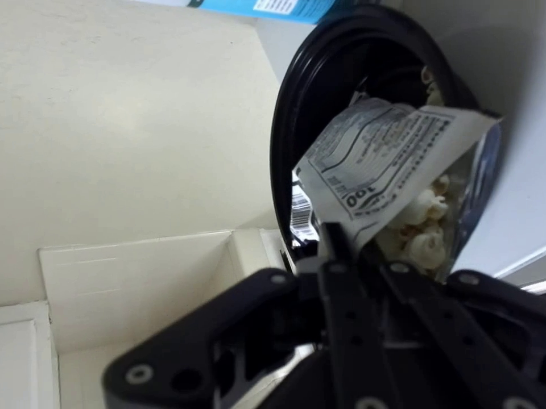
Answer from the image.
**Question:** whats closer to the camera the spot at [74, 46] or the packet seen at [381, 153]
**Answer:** The nearer one is the packet seen at [381, 153].

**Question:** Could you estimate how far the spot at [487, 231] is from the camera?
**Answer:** I'd estimate 26.5cm.

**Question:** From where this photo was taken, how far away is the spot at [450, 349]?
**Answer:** 8.6cm or so.

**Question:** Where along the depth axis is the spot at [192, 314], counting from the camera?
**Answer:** Around 10.4cm.

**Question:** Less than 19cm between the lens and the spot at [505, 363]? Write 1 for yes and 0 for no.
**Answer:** 1

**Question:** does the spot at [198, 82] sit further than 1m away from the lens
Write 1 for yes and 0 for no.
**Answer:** 0

